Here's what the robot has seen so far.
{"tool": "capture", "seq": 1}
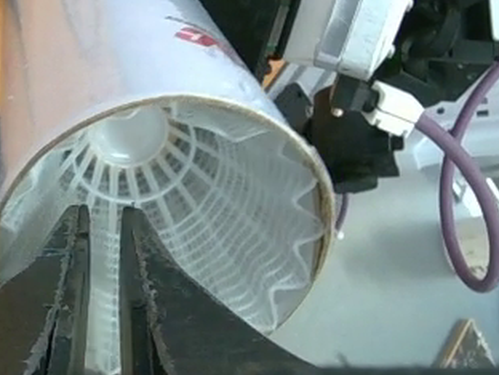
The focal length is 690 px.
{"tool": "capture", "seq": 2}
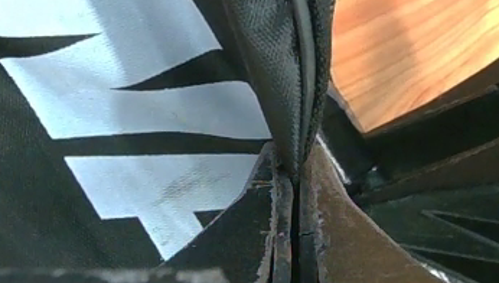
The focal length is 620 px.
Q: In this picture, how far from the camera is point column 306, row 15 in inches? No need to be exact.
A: approximately 4 inches
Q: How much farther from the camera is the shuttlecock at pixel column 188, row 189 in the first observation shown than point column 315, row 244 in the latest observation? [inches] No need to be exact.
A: 3 inches
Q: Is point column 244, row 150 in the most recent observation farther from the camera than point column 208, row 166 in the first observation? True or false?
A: true
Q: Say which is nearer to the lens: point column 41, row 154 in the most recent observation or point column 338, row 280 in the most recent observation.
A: point column 338, row 280 in the most recent observation
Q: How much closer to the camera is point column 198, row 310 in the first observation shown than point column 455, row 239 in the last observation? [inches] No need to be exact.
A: 4 inches
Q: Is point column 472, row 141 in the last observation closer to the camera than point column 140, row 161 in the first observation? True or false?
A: false
